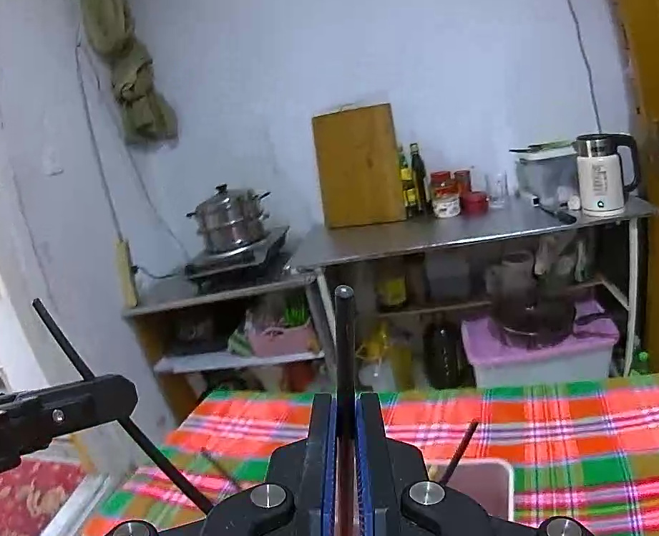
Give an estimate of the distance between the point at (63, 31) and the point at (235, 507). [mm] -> roughly 1774 millimetres
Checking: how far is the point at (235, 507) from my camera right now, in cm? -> 7.2 centimetres or so.
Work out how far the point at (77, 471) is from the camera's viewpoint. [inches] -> 63.7 inches, roughly.
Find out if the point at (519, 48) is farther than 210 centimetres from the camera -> No
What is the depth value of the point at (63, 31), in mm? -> Estimated at 1236 millimetres.
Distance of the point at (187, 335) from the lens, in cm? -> The camera is 162.7 centimetres from the point at (187, 335).
